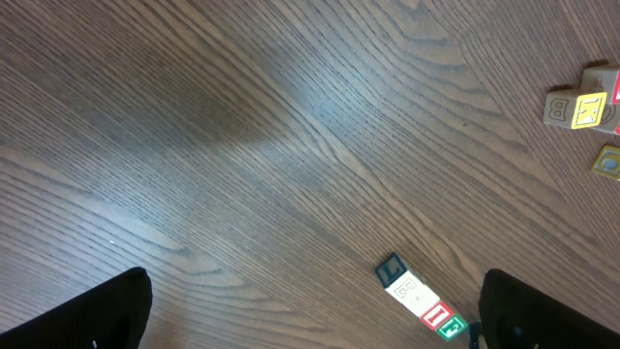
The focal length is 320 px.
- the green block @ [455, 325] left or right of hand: Right
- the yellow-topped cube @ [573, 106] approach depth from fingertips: 199 millimetres
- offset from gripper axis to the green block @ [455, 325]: 158 millimetres right, 224 millimetres down
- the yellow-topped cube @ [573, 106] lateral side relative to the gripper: Right
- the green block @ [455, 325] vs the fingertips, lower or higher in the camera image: Lower
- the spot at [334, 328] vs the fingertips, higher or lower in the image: Lower
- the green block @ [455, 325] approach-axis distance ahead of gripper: 164 millimetres
